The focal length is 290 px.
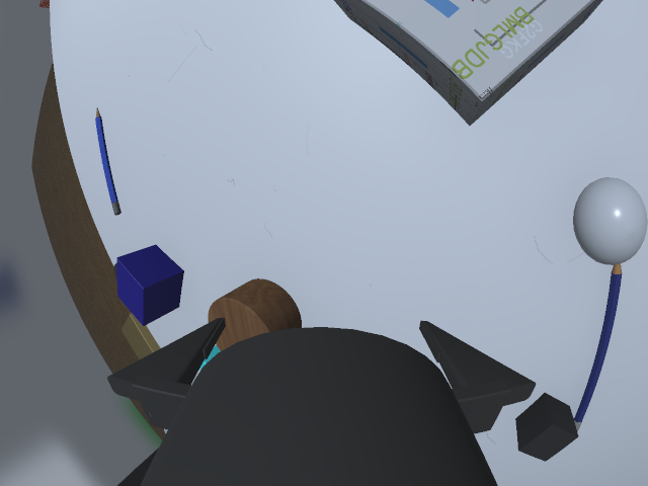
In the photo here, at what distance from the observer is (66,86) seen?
0.984ft

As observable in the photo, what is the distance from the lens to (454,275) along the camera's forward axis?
0.14m

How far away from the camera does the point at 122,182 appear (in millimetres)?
255

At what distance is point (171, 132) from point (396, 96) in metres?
0.18

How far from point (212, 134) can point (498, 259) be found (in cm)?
19.9

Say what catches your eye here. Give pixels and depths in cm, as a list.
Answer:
- ball (610, 221): 7.5 cm
- cylinder (254, 312): 16.2 cm
- pencil (601, 343): 10.6 cm
- block (545, 427): 11.1 cm

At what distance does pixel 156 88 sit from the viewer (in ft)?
0.66

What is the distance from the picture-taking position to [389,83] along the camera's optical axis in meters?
0.13

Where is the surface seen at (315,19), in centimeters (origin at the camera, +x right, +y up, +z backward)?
(-0.5, 13.2, -13.7)

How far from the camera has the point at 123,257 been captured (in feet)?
0.69

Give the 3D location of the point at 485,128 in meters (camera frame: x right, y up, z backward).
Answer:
(0.079, 0.056, -0.119)

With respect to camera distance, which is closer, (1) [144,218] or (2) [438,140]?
(2) [438,140]

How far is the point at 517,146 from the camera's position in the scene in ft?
0.38

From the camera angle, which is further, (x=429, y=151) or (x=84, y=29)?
(x=84, y=29)

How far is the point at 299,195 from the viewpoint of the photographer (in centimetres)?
17.1

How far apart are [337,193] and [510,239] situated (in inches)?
3.83

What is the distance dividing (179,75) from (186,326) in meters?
0.23

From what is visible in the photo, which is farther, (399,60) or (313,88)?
(313,88)
